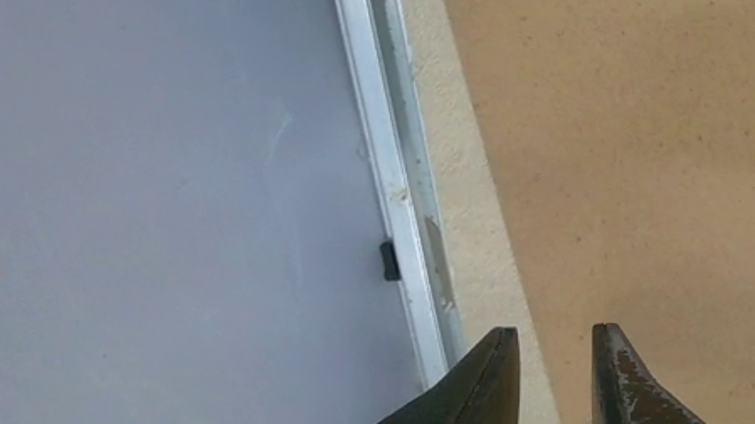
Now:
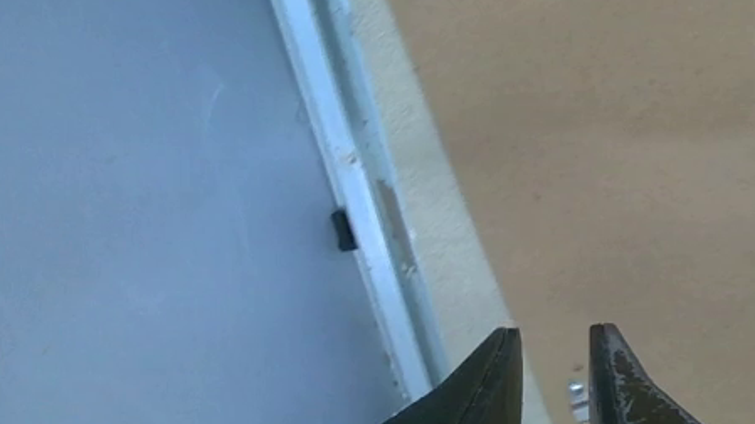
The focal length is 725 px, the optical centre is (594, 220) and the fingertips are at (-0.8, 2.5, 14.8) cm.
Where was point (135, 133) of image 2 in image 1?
[205, 160]
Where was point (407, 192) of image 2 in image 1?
[452, 231]
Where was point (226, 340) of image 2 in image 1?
[267, 358]
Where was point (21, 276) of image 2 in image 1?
[90, 286]
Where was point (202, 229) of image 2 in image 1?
[257, 252]
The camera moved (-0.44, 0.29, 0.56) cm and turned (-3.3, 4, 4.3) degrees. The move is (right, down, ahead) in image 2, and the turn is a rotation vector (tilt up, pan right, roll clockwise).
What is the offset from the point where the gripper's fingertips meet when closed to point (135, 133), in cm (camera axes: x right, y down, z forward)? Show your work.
In image 1: (205, 160)
Lens distortion: small, but the parallax is too slight for a reliable depth
Depth by eye ≈ 19.3 cm
Right of the camera ≈ -12.4 cm
Down from the camera ≈ -2.3 cm
Offset = (right, down, depth) − fingertips = (-12.4, -2.3, 19.3) − (-0.8, 2.5, 14.8) = (-11.6, -4.8, 4.5) cm
Would closing now pinch that exact spot? no
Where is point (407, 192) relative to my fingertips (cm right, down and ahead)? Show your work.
In image 1: (452, 231)
Lens distortion: small
Corrected for the turn = (452, 231) rotated by (3.3, -4, -4.3) degrees = (398, 202)
Parallax in y = 202 − 192 = 10 px
Pixels from centre = 202 − 220 = -18 px
Depth = (focal length × move down − pixels from centre × move ahead) / parallax = (725 × 0.29 − (-18) × 0.56) / 10 = (210.25 − (-10.08)) / 10 = 220.33 / 10 = 22.0 cm
Right of the camera = (x − centre x) × depth / focal length = (407 − 594) × 22.0 / 725 = -5.7 cm
Down from the camera = (y − centre y) × depth / focal length = (192 − 220) × 22.0 / 725 = -0.8 cm
Offset = (right, down, depth) − fingertips = (-5.7, -0.8, 22.0) − (-0.8, 2.5, 14.8) = (-4.9, -3.3, 7.2) cm
Would closing now pinch that exact spot? no
